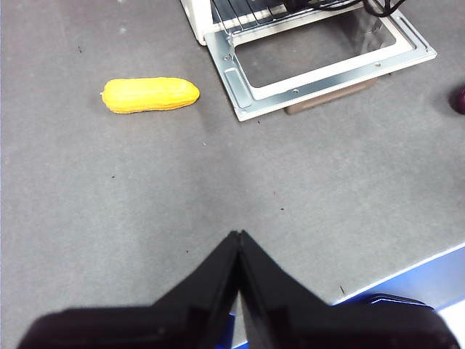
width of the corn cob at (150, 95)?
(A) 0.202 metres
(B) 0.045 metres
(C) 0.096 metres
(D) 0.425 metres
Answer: (B) 0.045 metres
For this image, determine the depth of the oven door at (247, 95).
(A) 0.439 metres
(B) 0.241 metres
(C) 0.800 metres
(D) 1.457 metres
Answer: (A) 0.439 metres
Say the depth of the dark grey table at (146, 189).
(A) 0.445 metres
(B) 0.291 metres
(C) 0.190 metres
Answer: (A) 0.445 metres
